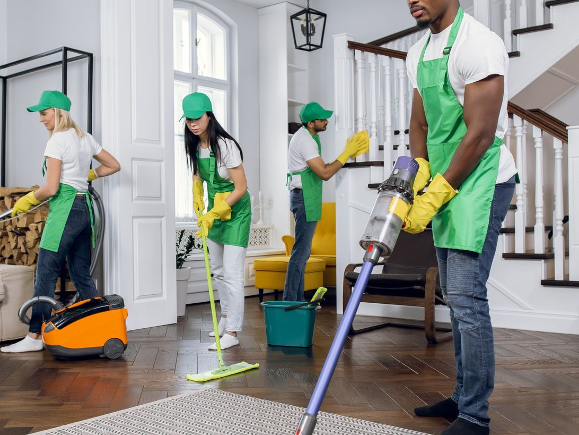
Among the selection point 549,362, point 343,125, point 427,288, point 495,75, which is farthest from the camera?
point 343,125

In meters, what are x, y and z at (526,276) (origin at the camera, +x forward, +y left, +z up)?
(4.25, -1.48, -0.37)

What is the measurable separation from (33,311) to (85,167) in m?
0.84

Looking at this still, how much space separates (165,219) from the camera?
4.45 metres

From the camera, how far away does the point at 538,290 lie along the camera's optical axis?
4.20m

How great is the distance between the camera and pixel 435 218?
2083 millimetres

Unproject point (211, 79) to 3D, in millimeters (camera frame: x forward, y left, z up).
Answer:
(6880, 804, 1419)

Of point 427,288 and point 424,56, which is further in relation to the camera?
point 427,288

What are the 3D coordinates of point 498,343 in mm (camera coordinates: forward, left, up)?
(3694, -1145, -690)

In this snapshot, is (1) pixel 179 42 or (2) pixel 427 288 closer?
(2) pixel 427 288

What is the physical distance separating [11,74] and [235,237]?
2.51m

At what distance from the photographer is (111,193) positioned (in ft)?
13.6

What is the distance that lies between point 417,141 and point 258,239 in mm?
4482

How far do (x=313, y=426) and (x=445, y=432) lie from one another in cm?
58

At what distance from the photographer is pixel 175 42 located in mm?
6550

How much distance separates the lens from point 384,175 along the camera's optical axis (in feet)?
16.2

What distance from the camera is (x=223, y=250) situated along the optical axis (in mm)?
3553

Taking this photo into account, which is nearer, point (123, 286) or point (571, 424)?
point (571, 424)

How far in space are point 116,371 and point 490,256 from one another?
71.9 inches

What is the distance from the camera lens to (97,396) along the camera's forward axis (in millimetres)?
2604

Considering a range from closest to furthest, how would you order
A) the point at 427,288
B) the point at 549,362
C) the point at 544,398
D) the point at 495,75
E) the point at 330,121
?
the point at 495,75 < the point at 544,398 < the point at 549,362 < the point at 427,288 < the point at 330,121

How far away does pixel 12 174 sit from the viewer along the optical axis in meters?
4.92

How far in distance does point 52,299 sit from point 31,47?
2266 millimetres
